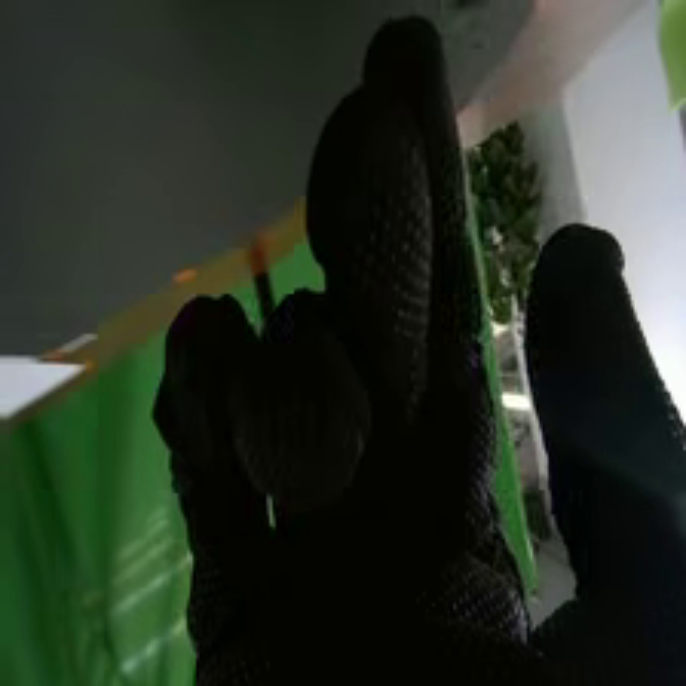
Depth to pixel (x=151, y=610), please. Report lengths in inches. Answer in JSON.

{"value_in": 49.1}

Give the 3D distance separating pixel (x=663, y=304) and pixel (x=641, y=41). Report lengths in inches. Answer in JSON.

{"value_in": 35.6}

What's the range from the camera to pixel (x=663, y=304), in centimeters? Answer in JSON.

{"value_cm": 214.4}

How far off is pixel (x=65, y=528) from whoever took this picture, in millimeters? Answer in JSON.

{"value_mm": 1194}

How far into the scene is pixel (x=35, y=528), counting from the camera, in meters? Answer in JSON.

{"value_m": 1.168}

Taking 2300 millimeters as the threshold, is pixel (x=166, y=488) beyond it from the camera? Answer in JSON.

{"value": false}

